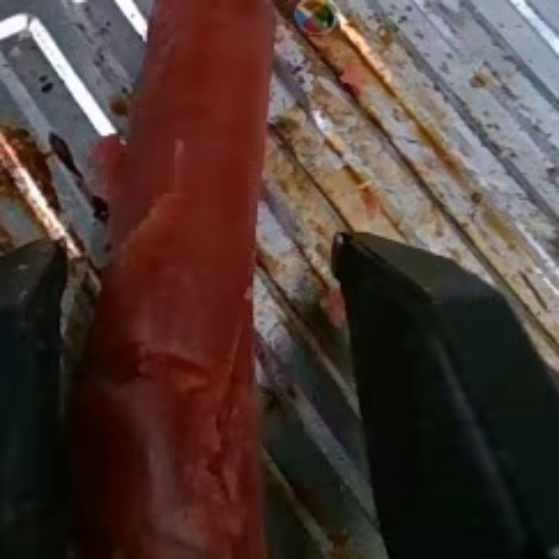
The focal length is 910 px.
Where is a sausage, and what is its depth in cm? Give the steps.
Pixel: (162, 406)
Edges: (86, 354), (251, 354)
Size in pixels = 251 - 86 = 165 px
Actual size ≈ 1.6 cm
Distance = focal length * actual size / size in pixels = 910 * 1.6 / 165 = 8.8 cm
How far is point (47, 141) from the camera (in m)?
0.116
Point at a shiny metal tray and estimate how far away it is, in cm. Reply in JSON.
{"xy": [534, 83], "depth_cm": 12.8}
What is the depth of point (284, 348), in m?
0.108
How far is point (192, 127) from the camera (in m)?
0.102
